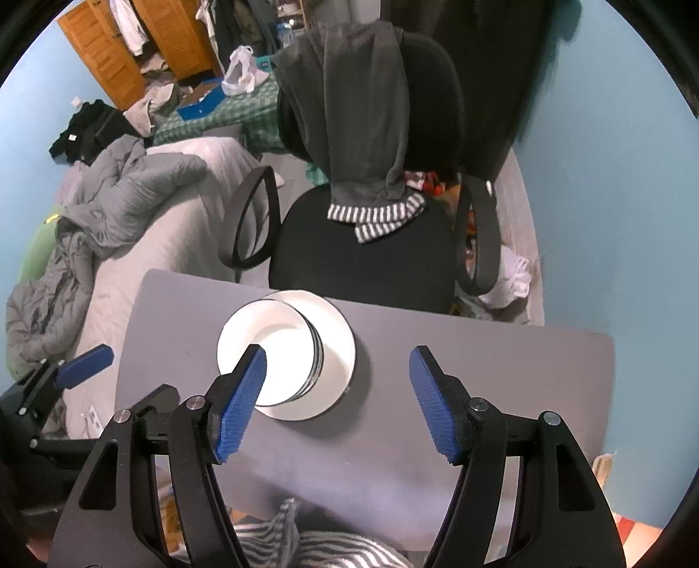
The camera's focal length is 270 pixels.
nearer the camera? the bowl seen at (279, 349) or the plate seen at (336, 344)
the bowl

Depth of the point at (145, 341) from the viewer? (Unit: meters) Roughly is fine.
about 0.41 m

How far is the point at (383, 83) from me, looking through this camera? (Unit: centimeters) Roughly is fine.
about 44 cm

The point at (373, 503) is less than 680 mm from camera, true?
yes

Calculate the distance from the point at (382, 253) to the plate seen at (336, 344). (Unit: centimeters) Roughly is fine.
about 37 cm

